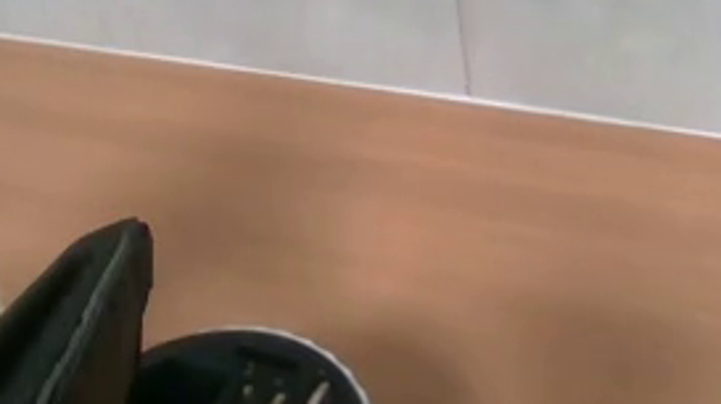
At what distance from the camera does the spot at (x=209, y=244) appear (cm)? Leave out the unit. 75.6
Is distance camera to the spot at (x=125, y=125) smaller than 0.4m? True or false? False.
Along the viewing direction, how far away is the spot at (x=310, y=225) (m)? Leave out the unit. 0.743
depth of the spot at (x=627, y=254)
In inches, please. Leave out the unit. 24.8
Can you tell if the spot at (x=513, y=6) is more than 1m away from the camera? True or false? False.
